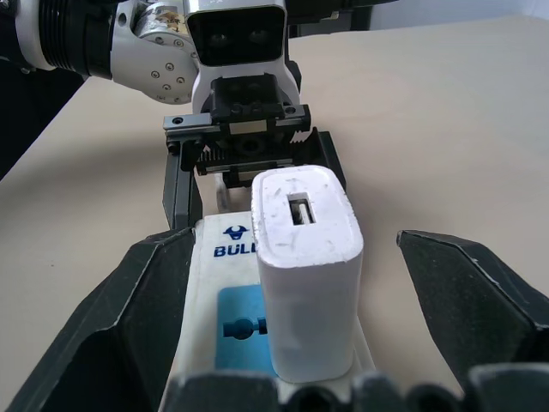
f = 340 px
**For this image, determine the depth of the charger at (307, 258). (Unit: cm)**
7.5 centimeters

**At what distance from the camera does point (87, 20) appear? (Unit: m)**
0.210 meters

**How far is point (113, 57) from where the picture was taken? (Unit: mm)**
221 millimeters

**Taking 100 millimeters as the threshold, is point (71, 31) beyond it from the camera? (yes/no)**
Yes

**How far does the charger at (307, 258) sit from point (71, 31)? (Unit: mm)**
225 millimeters

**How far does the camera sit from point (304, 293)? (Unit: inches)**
3.1 inches

